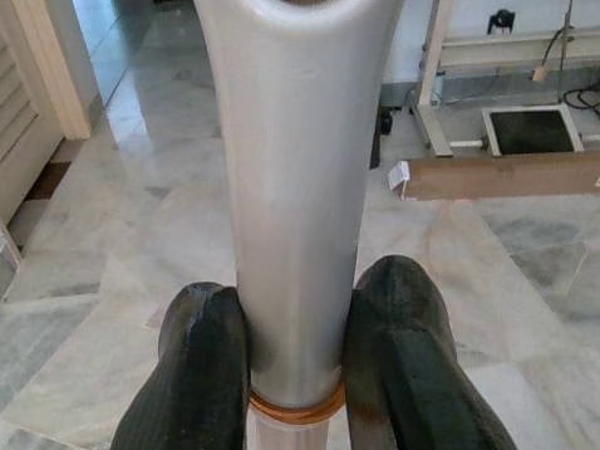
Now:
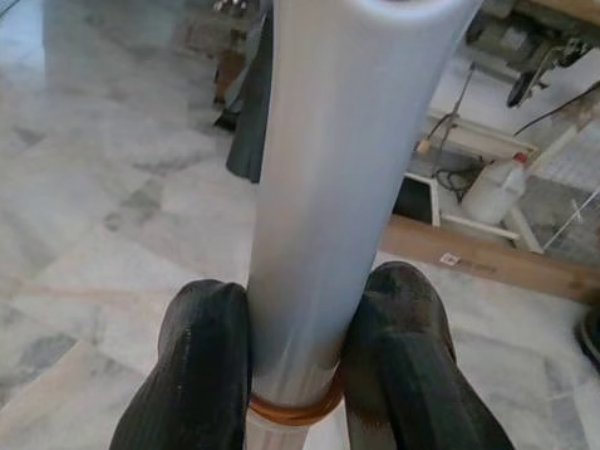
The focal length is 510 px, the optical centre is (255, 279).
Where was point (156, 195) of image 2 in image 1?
hidden
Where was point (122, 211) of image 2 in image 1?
hidden
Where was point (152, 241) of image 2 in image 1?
hidden
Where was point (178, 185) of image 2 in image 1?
hidden
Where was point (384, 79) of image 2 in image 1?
moved
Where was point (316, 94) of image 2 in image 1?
moved
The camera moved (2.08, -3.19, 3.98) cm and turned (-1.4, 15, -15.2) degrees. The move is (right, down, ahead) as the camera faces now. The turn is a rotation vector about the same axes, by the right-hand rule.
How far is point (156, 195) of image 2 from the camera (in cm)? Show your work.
Same point in image 1: hidden, so can't triangulate
Depth ~ 131.5 cm
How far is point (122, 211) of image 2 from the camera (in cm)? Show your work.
Same point in image 1: hidden, so can't triangulate
Depth ~ 123.8 cm
